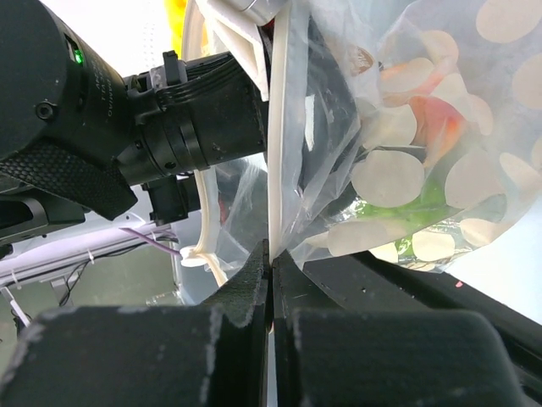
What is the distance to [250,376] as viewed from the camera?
0.06m

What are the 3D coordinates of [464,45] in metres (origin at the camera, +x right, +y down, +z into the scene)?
(0.141, -0.113, 0.239)

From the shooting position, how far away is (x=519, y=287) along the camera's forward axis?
24.4 centimetres

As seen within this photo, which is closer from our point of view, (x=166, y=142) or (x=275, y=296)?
(x=275, y=296)

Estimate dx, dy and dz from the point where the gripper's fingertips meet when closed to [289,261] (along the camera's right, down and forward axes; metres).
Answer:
(0.007, 0.004, -0.038)

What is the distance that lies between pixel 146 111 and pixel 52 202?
7.5 cm

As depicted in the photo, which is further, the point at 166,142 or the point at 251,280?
the point at 166,142

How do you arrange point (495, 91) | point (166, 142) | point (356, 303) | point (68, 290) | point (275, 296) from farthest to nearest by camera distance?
point (68, 290) > point (356, 303) > point (495, 91) > point (166, 142) > point (275, 296)

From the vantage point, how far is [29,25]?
0.335ft

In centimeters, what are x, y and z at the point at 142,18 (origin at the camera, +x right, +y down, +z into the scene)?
(-28.1, -39.5, 71.4)

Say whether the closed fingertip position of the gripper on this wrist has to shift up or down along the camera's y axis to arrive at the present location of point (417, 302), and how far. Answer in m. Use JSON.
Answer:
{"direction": "down", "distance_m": 0.084}

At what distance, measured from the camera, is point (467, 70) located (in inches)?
9.60

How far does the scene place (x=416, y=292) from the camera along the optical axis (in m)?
0.33

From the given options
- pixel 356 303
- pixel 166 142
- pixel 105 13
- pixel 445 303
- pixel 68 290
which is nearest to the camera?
pixel 166 142

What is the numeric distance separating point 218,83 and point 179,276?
3.043 ft

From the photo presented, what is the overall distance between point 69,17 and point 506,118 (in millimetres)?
756

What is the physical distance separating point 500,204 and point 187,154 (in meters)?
0.23

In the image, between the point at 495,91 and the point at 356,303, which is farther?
the point at 356,303

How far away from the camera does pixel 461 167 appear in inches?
9.51

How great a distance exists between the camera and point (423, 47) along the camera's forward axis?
24.9 centimetres

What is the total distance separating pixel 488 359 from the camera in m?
0.03

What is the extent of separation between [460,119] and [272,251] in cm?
19.9

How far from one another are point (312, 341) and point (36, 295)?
37.50 inches

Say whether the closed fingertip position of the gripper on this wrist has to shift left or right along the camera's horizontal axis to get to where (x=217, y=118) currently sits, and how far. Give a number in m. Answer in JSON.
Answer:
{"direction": "left", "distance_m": 0.027}

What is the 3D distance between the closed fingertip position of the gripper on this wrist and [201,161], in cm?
6.1

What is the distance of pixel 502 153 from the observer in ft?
0.79

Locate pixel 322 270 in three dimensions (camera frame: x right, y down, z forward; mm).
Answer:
(65, 91, 431)
